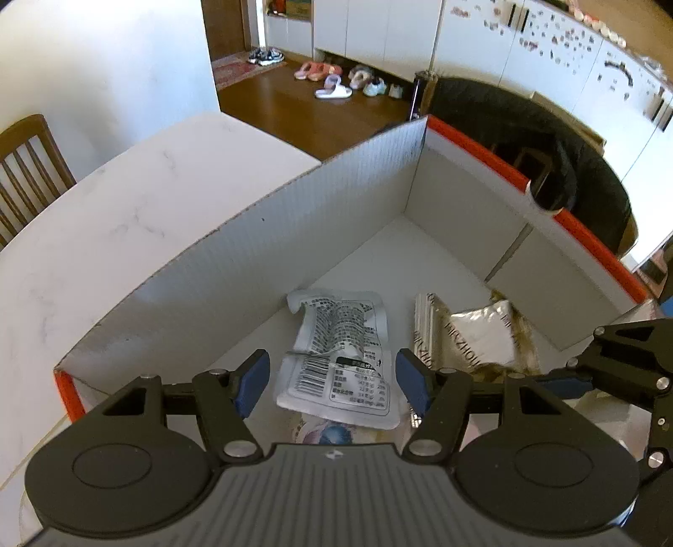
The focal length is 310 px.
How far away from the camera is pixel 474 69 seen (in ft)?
4.170

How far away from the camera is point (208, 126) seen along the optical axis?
367 millimetres

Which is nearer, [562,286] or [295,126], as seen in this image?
[562,286]

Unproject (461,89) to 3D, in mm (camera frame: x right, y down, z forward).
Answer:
(216, -325, 430)

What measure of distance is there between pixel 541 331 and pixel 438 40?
176.7 centimetres

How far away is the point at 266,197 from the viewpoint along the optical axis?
0.490 feet

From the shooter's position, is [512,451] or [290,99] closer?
[512,451]

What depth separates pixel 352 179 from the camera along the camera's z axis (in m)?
0.191

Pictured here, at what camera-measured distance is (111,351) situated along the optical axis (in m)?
0.124

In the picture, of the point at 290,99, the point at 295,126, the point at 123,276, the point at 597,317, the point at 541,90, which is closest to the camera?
the point at 597,317

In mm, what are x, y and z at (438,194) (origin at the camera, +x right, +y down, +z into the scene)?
(85, -71, 240)

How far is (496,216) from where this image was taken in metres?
0.206

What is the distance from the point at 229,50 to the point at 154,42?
2.045m

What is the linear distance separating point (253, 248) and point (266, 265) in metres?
0.022

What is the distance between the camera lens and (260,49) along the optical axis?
213.0 centimetres

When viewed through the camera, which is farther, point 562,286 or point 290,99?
point 290,99

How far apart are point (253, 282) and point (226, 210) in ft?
0.448

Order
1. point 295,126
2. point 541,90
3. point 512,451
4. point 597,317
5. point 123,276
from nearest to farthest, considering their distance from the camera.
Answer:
point 512,451, point 597,317, point 123,276, point 541,90, point 295,126

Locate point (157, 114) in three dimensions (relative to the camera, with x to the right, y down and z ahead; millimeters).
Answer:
(-618, -586, 864)

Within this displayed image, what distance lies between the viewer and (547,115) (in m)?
0.369

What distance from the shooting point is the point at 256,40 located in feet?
7.059

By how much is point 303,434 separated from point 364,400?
3.8cm

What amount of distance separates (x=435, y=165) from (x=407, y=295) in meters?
0.105
